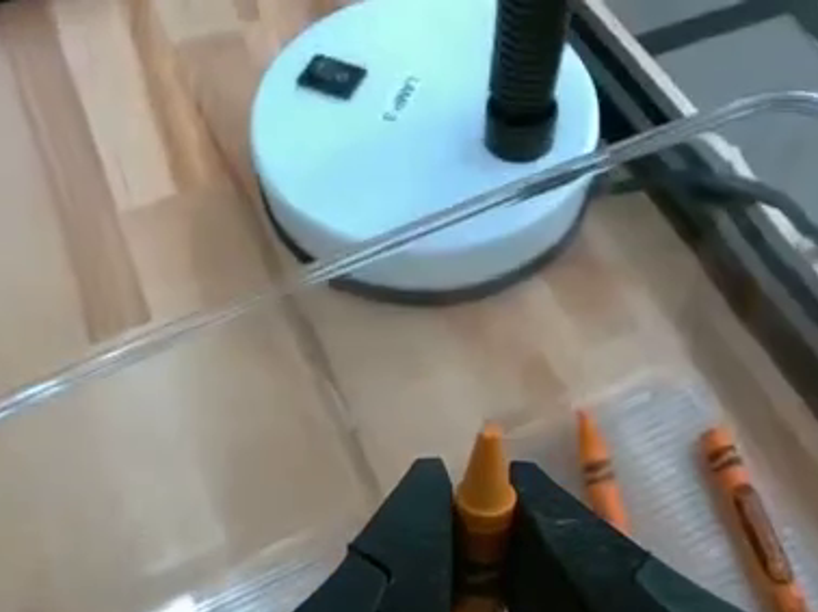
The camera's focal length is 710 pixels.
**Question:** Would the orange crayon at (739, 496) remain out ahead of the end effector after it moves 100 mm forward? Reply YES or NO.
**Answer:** NO

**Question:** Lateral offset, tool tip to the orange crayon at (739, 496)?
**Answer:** right by 81 mm

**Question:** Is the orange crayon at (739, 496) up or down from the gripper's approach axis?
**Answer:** down

